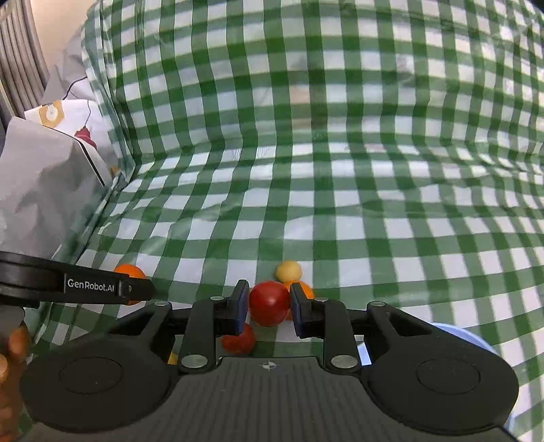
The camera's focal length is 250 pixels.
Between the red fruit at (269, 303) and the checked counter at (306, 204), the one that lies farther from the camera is the checked counter.
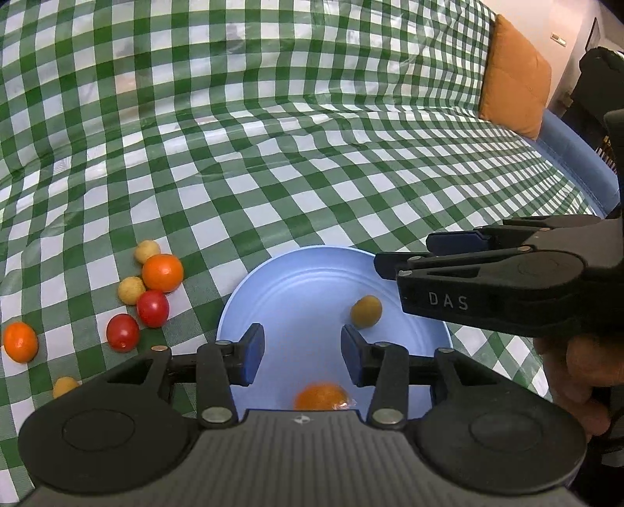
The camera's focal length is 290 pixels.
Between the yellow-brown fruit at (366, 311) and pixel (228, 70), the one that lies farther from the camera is pixel (228, 70).
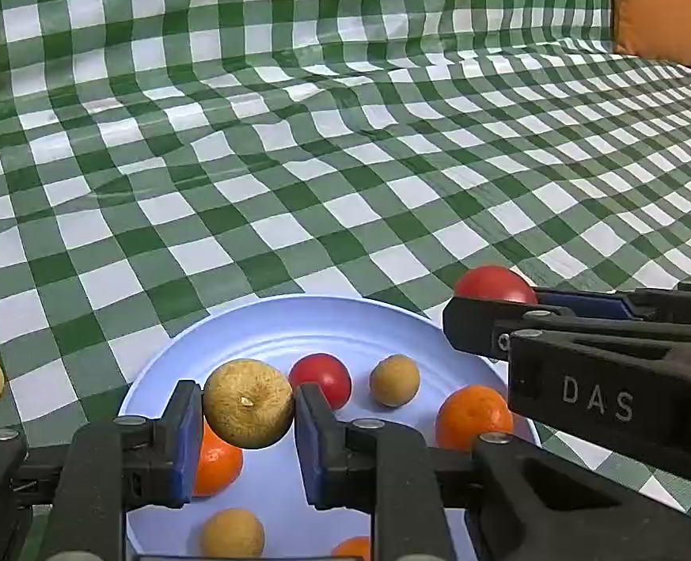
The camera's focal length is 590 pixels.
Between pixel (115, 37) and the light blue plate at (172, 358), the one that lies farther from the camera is pixel (115, 37).
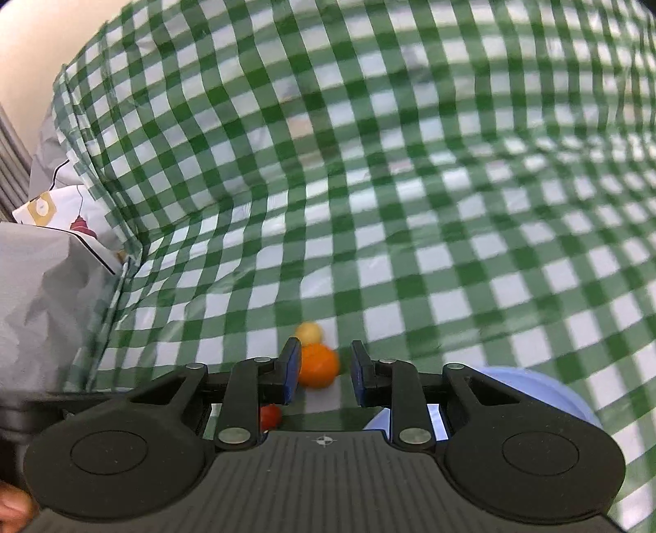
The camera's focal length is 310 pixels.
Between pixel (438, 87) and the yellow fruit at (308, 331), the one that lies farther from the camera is pixel (438, 87).
